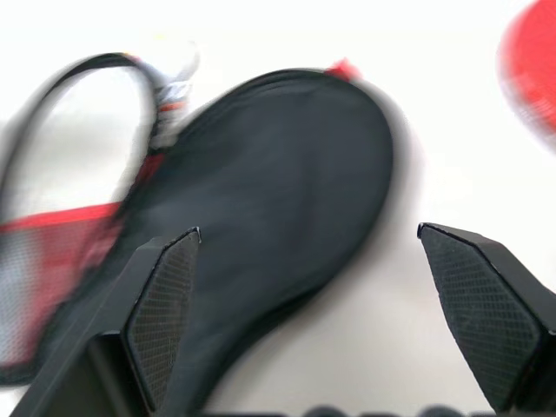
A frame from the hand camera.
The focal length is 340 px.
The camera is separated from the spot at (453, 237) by 86 mm.
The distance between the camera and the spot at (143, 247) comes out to 80 mm.
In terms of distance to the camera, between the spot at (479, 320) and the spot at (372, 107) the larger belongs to the spot at (372, 107).
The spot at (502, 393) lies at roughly 67 mm from the camera.
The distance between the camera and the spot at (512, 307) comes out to 64 mm.
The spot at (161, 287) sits 72 mm from the camera.
